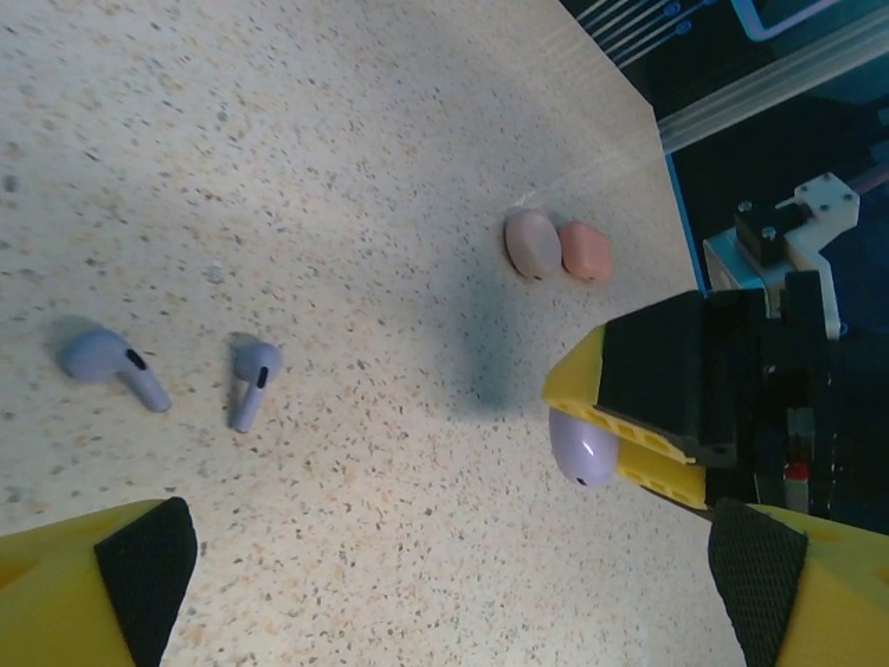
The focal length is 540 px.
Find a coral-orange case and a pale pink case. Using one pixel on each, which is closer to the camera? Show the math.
Coral-orange case: pixel (586, 252), depth ≈ 41.2 cm
Pale pink case: pixel (531, 243), depth ≈ 35.2 cm
Comparison: 35.2 < 41.2
Closer to the camera: pale pink case
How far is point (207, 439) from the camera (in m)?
0.182
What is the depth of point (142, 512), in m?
0.084
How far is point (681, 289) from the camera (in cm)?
64.6
